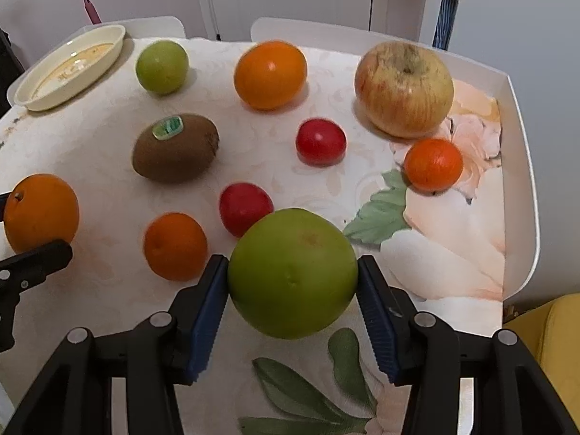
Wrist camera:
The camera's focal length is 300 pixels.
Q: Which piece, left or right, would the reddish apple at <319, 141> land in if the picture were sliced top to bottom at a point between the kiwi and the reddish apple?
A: Right
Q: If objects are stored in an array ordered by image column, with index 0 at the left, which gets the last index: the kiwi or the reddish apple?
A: The reddish apple
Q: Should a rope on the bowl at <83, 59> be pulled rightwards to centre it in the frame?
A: Yes
